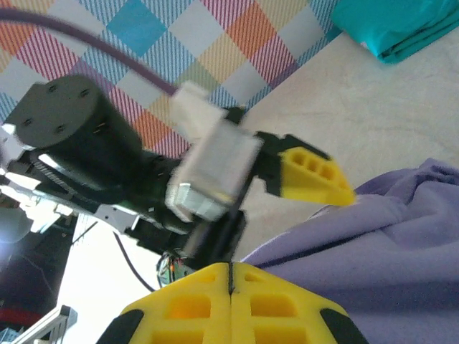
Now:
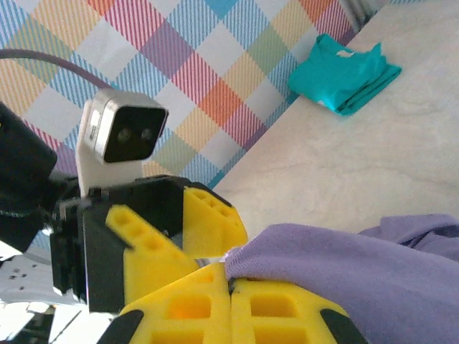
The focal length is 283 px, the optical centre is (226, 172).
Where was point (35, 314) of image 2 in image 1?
[62, 215]
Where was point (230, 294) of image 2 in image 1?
on the gripper
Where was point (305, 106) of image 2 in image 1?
[346, 46]
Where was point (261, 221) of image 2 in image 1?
hidden
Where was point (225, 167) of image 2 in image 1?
[247, 104]
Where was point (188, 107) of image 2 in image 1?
[215, 32]
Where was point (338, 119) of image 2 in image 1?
[379, 67]
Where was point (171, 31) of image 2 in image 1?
out of view
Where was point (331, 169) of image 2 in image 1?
[357, 123]
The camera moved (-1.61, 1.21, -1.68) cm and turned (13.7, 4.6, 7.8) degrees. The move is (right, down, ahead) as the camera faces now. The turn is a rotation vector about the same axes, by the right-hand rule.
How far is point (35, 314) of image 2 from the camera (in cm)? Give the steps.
Match in image 1: (62, 215)
Lens distortion: small
Without the rotation = (62, 215) rotated by (-13.7, -4.6, -7.8) degrees = (28, 320)
Shift in x = 28 − 35 = -7 px, too small to triangulate
Depth by eye ≈ 112.7 cm
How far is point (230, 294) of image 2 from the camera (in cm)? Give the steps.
Match in image 1: it moves with the camera, so can't triangulate
Depth by eye ≈ 7.0 cm
